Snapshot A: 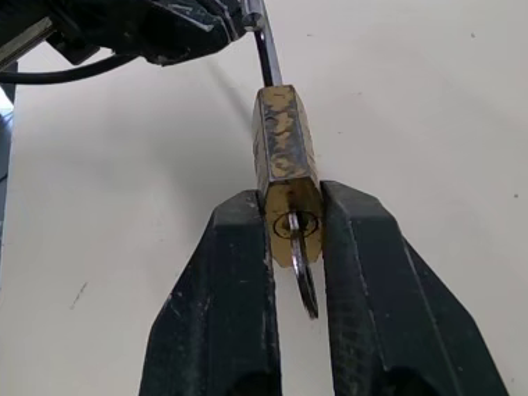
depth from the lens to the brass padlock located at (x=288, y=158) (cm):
9.8
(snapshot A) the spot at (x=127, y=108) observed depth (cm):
31.1
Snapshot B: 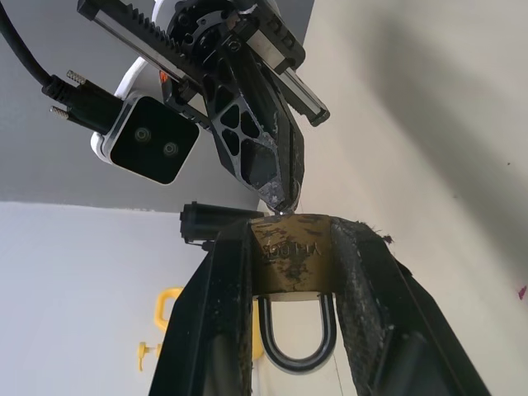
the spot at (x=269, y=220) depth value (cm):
9.4
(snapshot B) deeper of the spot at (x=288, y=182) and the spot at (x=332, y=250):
spot at (x=288, y=182)
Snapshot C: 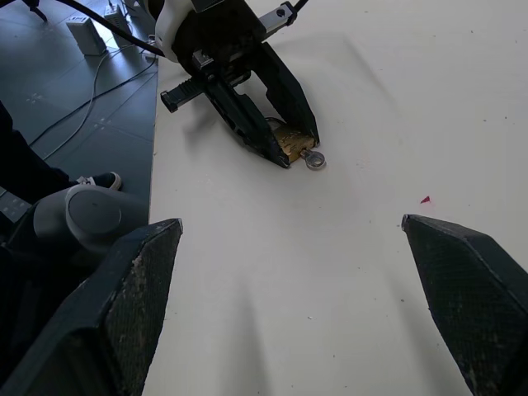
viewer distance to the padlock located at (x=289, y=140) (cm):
21.9
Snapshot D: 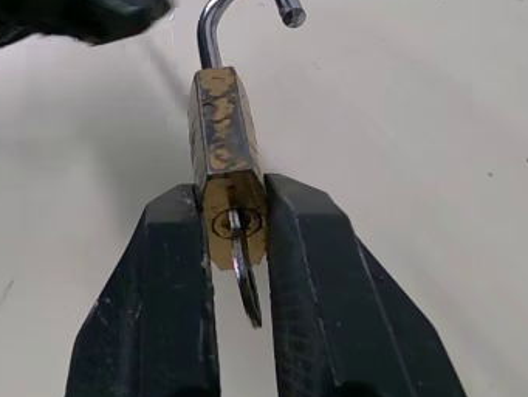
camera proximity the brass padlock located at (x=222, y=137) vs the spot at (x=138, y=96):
brass padlock located at (x=222, y=137)
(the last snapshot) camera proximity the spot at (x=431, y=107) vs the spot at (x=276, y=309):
spot at (x=276, y=309)
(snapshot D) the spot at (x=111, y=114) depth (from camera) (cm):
28.4
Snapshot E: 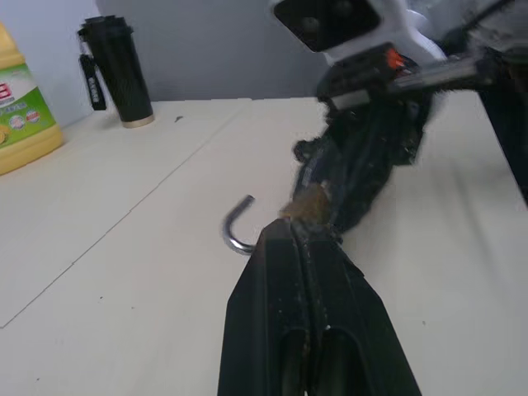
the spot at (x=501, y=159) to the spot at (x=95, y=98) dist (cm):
58.0
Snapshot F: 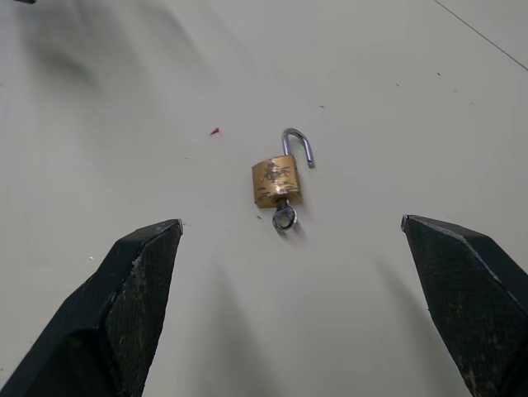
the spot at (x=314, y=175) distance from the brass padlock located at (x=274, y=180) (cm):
2.7
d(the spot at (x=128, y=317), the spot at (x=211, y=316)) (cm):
7.0
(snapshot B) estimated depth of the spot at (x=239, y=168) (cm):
12.2
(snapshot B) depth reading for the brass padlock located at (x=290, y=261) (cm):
8.7
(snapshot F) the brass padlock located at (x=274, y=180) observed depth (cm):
16.0
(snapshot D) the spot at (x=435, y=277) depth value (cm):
19.4
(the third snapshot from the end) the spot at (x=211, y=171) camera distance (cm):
9.4
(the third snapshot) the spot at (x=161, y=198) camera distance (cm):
21.4
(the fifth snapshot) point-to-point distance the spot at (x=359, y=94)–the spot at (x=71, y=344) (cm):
24.3
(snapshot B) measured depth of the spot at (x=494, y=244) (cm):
15.6
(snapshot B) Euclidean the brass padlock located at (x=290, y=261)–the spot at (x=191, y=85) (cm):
10.0
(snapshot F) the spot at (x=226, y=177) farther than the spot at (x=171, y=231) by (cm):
8.2
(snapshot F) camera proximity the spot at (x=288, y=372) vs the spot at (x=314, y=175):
spot at (x=288, y=372)
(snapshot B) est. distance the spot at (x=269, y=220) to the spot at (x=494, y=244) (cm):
12.8
